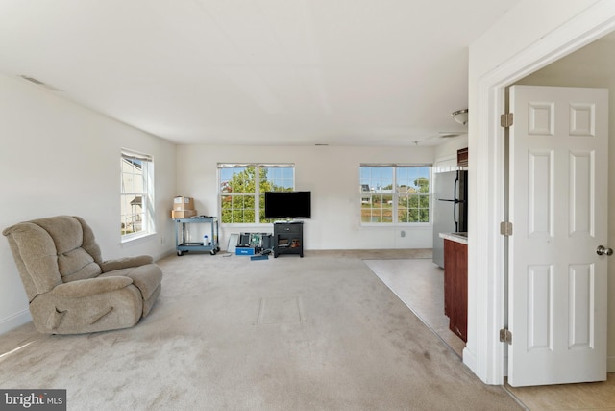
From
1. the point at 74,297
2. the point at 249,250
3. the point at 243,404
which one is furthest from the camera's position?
the point at 249,250

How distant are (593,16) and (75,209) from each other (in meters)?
4.75

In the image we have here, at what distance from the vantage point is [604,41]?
184cm

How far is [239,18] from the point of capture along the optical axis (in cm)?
174

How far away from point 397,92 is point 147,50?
2.45m

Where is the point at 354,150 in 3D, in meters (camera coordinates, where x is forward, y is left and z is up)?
(6.41, -1.10, 1.30)

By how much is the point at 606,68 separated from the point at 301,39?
7.17 ft

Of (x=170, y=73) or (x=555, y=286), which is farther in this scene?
(x=170, y=73)

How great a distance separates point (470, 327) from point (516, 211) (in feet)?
3.06

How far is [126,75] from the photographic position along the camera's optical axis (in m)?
2.55

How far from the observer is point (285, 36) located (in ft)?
6.36

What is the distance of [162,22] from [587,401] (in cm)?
359

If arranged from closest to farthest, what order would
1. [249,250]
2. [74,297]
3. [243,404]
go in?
[243,404], [74,297], [249,250]

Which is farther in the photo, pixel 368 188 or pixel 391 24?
pixel 368 188

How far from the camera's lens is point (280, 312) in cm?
302

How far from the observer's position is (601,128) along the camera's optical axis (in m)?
1.78

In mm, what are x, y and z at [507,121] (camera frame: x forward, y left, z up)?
(1810, -1340, 559)

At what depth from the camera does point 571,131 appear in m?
1.77

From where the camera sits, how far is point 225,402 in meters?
1.67

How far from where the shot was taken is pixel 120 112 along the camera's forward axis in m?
3.67

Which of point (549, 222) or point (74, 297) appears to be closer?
point (549, 222)

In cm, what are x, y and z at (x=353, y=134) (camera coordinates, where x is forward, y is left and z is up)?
(508, -86, 133)

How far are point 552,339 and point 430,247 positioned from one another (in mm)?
4920
